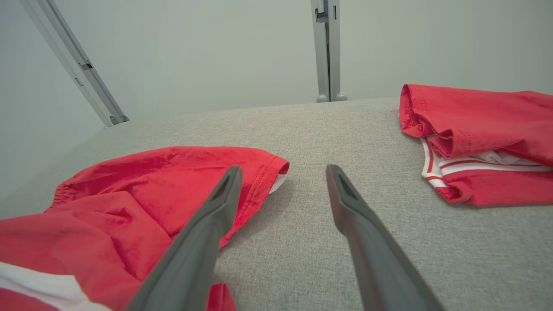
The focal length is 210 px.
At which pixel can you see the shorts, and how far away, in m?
[129, 195], 0.234 m

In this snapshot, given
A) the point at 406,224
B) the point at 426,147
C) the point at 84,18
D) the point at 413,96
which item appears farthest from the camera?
the point at 84,18

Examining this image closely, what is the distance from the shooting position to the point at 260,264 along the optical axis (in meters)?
0.185

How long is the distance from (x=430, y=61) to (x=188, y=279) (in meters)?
0.805

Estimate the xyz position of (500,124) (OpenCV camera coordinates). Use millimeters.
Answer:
(234, -31, 212)

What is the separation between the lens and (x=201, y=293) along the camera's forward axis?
0.062 metres

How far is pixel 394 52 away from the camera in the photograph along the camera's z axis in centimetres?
63.0

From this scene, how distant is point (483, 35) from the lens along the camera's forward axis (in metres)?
0.549

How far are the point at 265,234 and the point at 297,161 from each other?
0.105 meters

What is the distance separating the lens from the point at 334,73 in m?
0.712

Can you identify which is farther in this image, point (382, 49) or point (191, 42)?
point (191, 42)

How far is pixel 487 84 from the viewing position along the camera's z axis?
61.4 cm

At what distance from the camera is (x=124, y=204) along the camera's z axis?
0.218m

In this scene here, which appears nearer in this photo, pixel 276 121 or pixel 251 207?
pixel 251 207

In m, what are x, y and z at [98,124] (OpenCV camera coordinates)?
(-0.766, -0.131, 0.910)

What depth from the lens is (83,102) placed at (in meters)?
0.849

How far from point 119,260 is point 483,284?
0.272 metres

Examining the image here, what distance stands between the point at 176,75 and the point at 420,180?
0.905 metres
